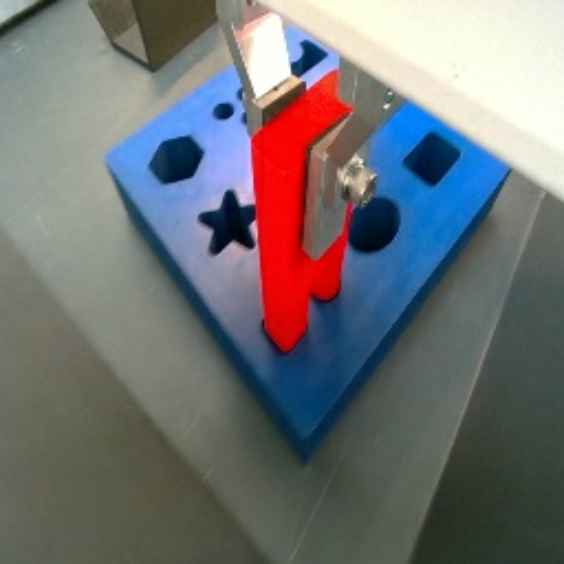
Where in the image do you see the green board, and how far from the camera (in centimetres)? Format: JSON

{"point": null, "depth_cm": null}

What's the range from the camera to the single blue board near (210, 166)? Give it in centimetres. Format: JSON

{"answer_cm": 26.5}

